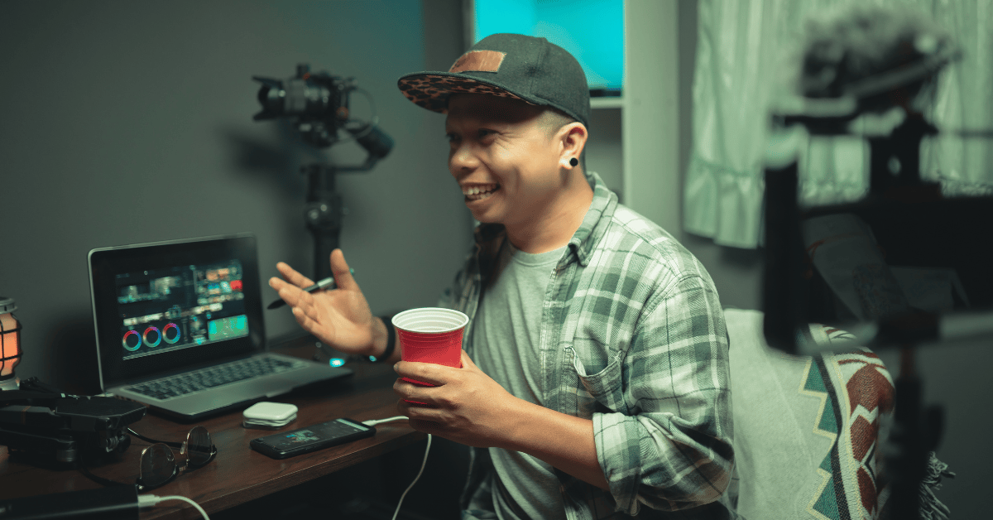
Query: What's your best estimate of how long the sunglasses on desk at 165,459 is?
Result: 14.5 cm
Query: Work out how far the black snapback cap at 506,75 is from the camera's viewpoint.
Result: 95.6 cm
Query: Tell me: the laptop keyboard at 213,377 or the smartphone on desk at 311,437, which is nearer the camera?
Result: the smartphone on desk
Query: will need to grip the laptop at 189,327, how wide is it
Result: 30.1 cm
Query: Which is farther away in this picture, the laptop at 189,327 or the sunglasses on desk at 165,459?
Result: the laptop
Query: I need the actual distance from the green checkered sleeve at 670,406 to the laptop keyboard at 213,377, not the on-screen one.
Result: 71.2 cm
